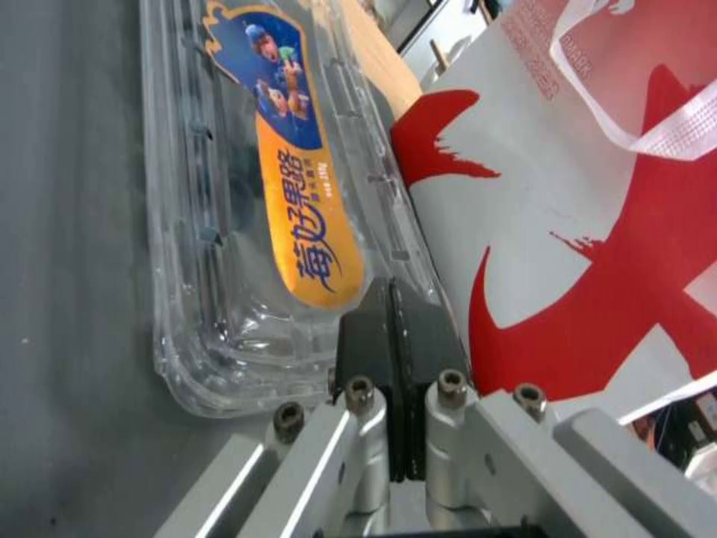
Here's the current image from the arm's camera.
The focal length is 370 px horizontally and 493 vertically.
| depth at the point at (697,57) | 9in |
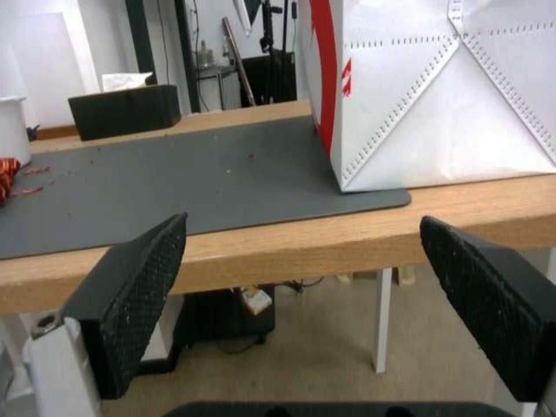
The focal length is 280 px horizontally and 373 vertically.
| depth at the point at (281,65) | 73in |
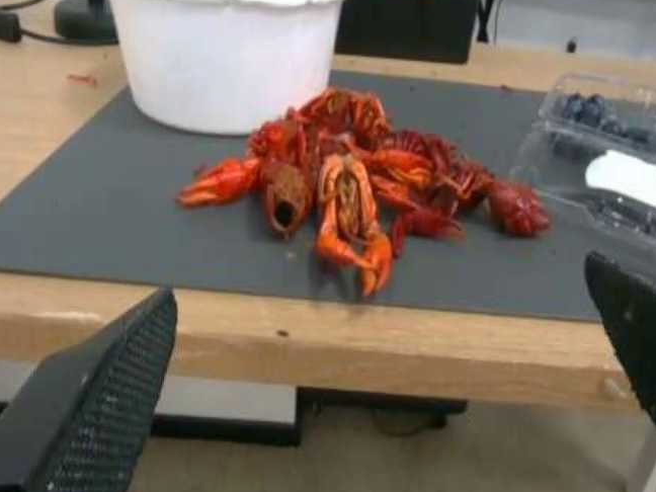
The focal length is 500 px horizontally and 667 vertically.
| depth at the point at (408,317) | 10in |
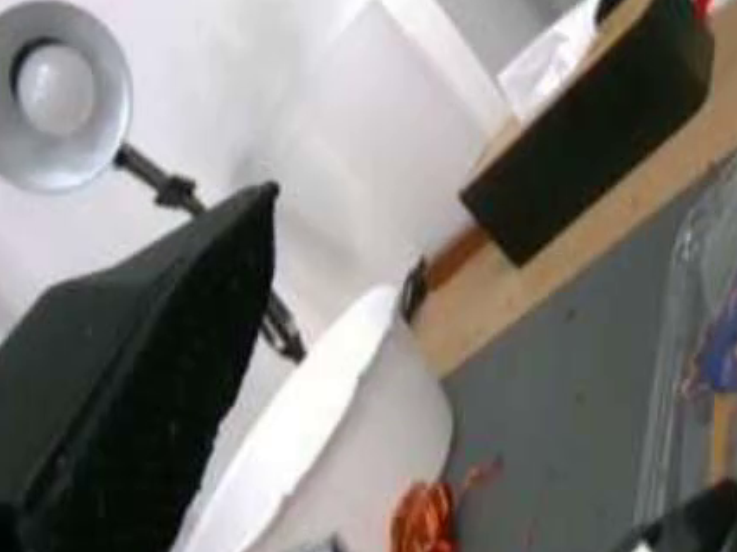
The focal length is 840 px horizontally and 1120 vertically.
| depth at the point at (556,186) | 28in |
